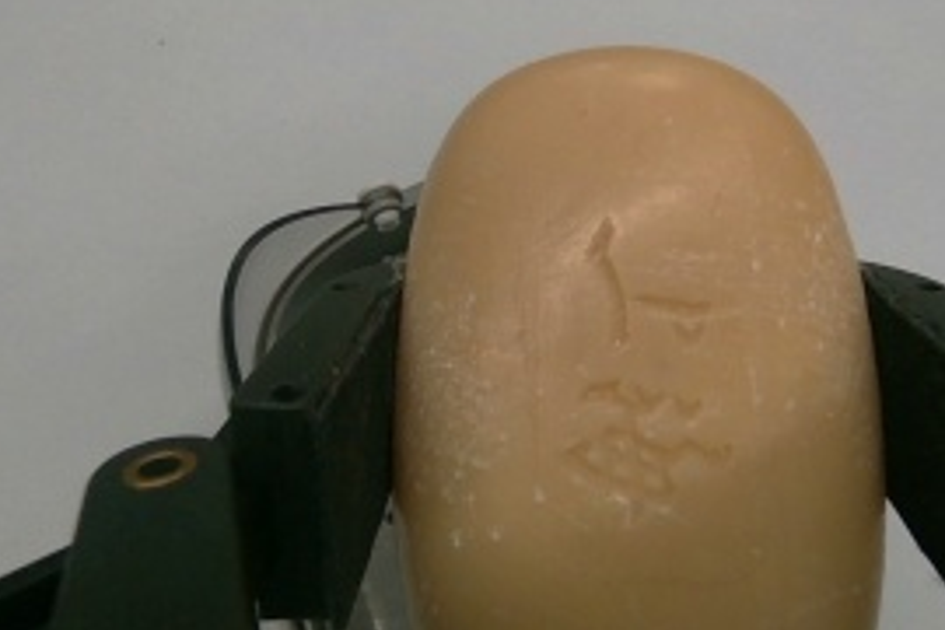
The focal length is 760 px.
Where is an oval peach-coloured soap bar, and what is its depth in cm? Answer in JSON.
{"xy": [642, 418], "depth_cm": 7.2}
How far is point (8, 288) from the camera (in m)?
0.207
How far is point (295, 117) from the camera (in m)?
0.241
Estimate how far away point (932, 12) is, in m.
0.276
